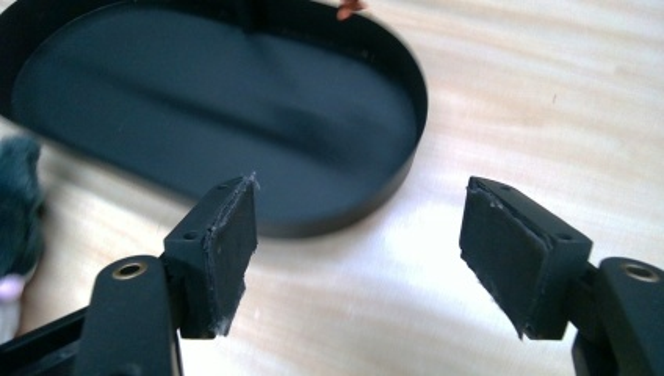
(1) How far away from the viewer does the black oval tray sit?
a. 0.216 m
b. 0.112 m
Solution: a.
